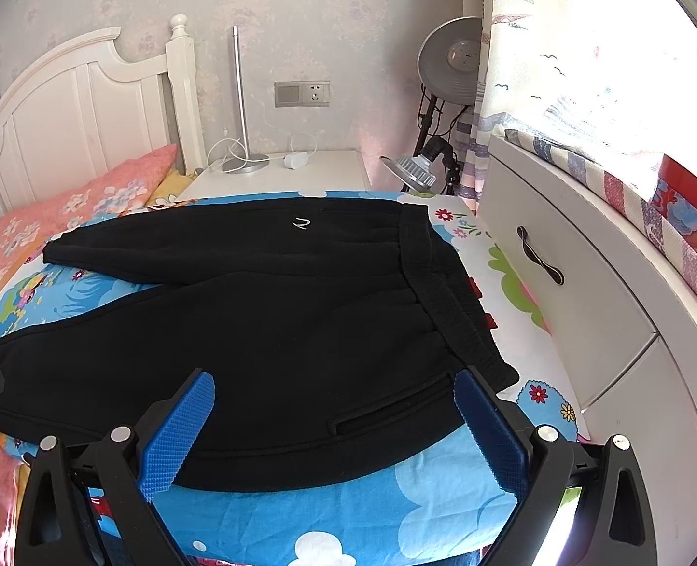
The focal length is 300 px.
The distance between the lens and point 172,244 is 0.400 metres.
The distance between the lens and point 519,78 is 0.349 metres.
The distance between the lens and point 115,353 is 0.249 metres.
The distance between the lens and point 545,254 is 0.314 metres.
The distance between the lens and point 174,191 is 0.740 metres.
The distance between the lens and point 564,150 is 0.285 metres.
